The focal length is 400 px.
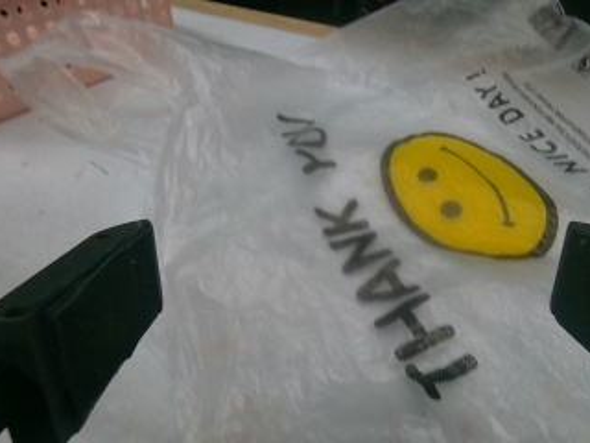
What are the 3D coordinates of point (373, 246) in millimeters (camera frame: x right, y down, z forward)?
(41, 13, 205)

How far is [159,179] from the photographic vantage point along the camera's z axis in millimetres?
256

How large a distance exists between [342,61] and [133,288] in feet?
1.070

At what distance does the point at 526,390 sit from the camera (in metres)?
0.148

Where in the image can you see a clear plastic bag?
[347, 229]

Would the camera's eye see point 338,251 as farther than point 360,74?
No

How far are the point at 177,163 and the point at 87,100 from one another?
89mm

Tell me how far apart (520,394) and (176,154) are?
0.235 m

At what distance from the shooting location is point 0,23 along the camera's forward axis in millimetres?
297

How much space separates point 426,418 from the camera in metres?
0.145

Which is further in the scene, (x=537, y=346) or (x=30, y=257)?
(x=30, y=257)

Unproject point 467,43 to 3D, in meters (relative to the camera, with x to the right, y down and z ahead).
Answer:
(0.137, -0.142, 0.309)

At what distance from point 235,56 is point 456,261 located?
0.211 metres

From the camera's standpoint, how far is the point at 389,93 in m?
0.320

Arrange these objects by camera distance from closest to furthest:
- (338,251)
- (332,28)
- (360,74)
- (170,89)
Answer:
1. (338,251)
2. (170,89)
3. (360,74)
4. (332,28)

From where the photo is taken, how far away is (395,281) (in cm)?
18.8

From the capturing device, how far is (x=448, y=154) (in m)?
0.254

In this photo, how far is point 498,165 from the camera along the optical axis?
0.243 meters
